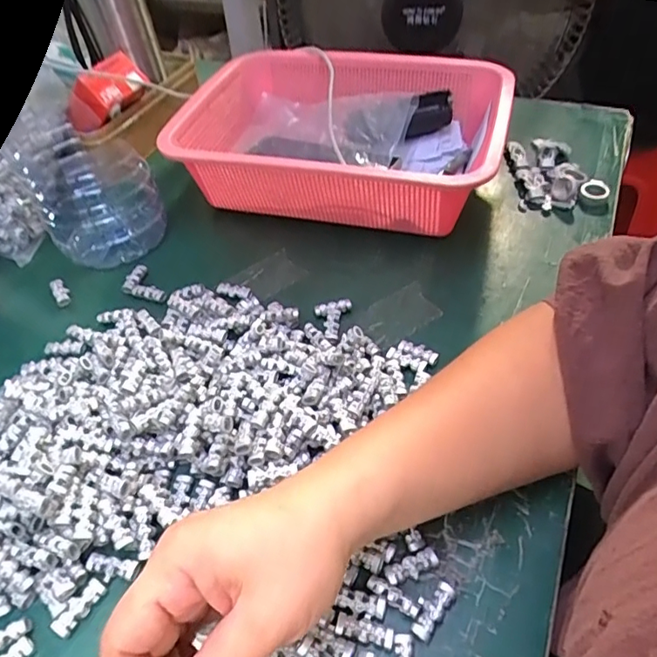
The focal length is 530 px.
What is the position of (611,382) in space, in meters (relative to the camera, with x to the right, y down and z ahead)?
(0.142, 0.027, 0.268)

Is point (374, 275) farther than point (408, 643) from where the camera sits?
Yes

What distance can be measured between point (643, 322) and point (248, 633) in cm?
22.7

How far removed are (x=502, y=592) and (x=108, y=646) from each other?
199 millimetres

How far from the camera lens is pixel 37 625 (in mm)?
291

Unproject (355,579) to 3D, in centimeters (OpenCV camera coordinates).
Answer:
(1.5, 13.7, 29.2)

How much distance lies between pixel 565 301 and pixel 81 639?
0.317 m

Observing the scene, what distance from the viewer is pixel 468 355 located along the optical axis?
0.304 meters

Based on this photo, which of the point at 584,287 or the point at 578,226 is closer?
the point at 584,287

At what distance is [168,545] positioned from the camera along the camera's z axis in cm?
21.0

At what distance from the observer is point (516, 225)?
48.9 centimetres

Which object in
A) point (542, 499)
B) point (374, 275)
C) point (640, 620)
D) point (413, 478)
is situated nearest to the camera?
point (640, 620)

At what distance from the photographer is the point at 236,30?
60.2 cm

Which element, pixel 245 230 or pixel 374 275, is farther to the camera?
pixel 245 230

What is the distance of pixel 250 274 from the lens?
0.469m

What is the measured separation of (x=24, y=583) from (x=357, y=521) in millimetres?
199

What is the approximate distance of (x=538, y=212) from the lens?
1.624 ft

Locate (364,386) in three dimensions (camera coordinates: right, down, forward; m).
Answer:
(0.024, 0.039, 0.361)

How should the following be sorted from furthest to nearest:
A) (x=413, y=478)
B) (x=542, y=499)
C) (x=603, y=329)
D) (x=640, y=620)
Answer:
(x=542, y=499) > (x=603, y=329) > (x=413, y=478) > (x=640, y=620)

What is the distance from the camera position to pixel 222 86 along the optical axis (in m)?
0.541

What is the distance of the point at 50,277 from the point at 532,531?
0.449m

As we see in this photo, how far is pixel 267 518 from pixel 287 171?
0.986 ft

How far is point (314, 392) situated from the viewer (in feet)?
1.158
